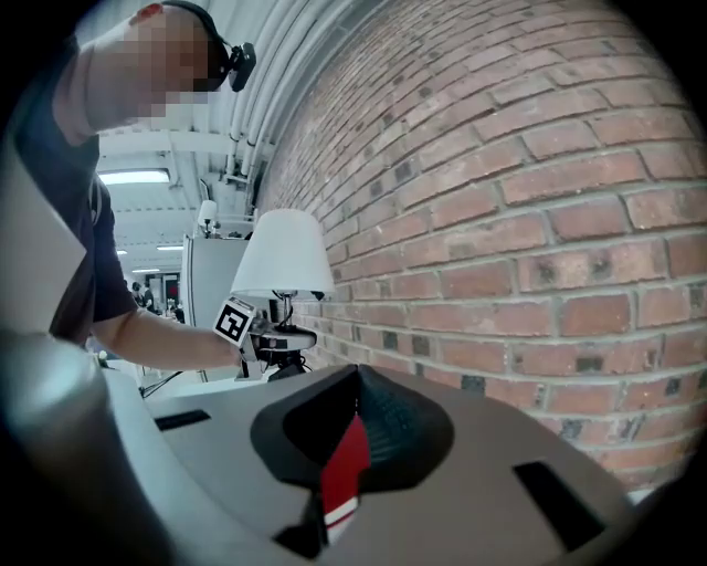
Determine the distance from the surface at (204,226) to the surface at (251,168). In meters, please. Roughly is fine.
0.90 metres

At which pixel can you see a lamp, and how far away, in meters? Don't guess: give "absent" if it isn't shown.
(283,253), 0.25 metres

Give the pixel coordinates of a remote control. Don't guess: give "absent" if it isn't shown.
absent

